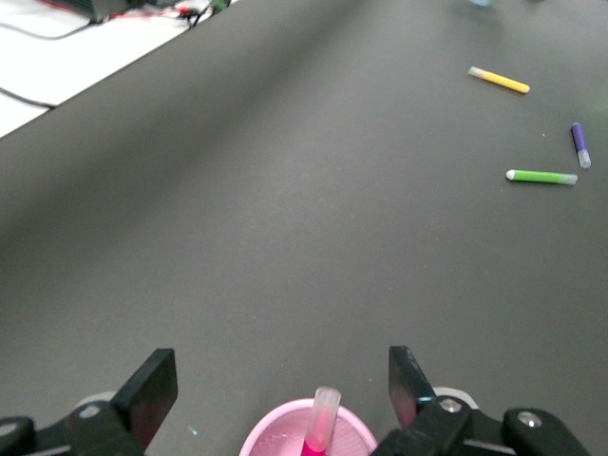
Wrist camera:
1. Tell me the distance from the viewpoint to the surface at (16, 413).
approx. 276 mm
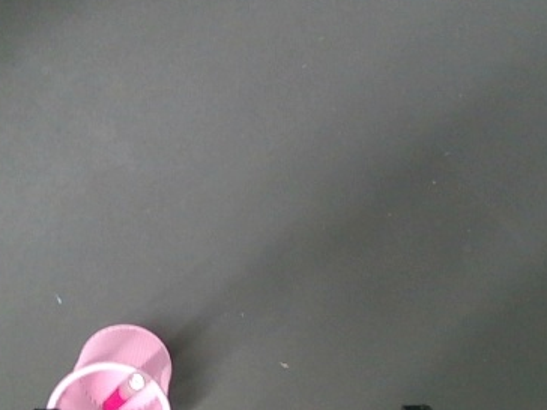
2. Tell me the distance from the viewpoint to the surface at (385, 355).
approx. 545 mm
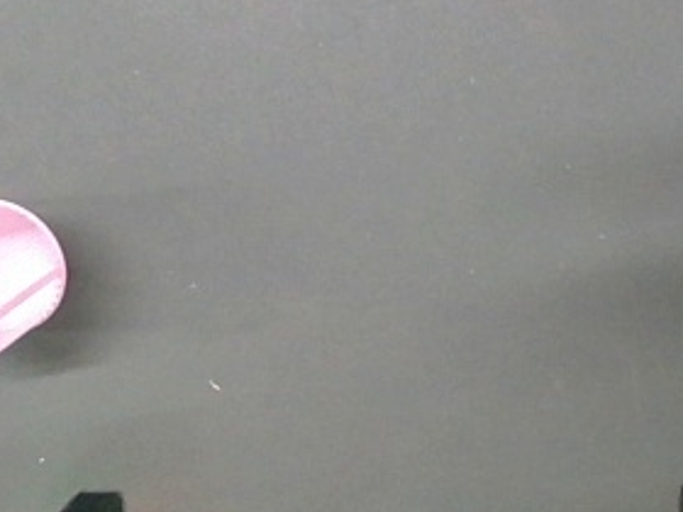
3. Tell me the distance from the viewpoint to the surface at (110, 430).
approx. 599 mm
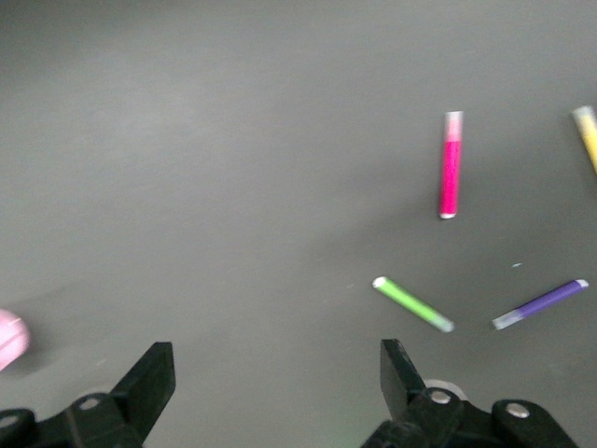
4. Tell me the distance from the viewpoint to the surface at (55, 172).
approx. 444 mm
